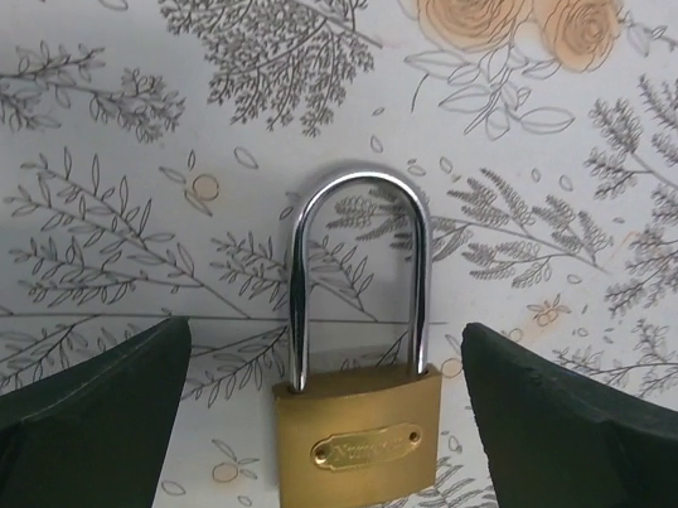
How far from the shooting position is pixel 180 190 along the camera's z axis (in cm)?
14.0

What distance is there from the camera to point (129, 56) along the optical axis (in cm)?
12.9

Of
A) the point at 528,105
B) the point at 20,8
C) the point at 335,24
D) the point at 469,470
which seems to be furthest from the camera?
the point at 469,470

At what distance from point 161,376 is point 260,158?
6.6 cm

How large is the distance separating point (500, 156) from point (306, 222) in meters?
0.07

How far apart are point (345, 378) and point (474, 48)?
112mm

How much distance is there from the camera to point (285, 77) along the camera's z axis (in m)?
0.14

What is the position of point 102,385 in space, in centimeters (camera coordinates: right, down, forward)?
(-4.6, 2.6, 9.4)

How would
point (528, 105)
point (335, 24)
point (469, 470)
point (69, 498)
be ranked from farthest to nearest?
point (469, 470), point (528, 105), point (335, 24), point (69, 498)

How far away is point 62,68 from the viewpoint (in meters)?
0.13

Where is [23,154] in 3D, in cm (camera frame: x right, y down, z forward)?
(-8.3, -2.6, 12.7)

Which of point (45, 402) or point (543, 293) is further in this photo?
point (543, 293)

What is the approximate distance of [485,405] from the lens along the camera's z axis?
0.12m

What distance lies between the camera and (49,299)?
0.14 metres

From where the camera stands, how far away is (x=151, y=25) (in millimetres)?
129

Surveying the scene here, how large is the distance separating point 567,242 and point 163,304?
0.465 feet

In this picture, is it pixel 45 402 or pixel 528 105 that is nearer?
pixel 45 402

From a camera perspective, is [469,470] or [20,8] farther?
[469,470]

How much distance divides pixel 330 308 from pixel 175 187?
61mm

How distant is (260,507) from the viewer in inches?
6.78

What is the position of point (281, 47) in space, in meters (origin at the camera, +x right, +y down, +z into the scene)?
(-0.016, -0.057, 0.139)

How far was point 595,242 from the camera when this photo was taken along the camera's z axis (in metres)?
0.18

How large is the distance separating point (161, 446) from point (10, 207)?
0.07 meters
